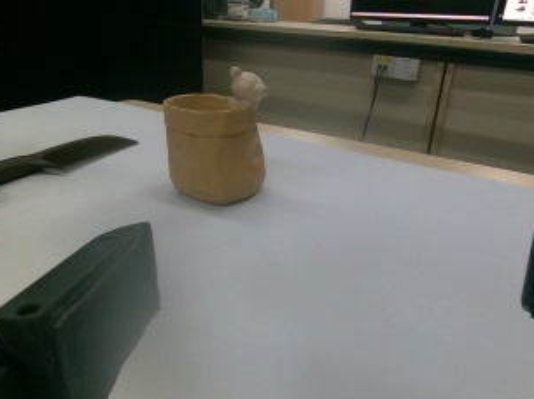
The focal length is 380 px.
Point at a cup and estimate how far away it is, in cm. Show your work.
Location: (216, 151)
Endpoints: (169, 152), (260, 144)
Size in pixels = sqrt((260 - 169)^2 + (152 - 144)^2) = 91 px
Actual size: about 7.4 cm
Distance = focal length * actual size / size in pixels = 380 * 7.4 / 91 = 30.9 cm
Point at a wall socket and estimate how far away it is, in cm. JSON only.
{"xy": [401, 67], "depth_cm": 134.7}
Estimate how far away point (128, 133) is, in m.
0.48
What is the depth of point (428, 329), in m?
0.20
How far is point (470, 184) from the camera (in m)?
0.37
